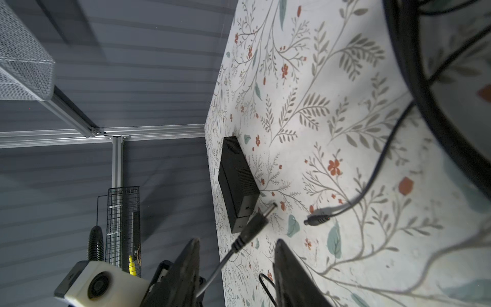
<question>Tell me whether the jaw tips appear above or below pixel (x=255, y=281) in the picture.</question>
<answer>above</answer>
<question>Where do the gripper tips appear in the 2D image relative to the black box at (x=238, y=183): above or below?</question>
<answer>below</answer>
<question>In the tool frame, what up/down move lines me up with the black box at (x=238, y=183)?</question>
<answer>9.8cm down</answer>
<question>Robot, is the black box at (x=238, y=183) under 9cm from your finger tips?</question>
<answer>no</answer>
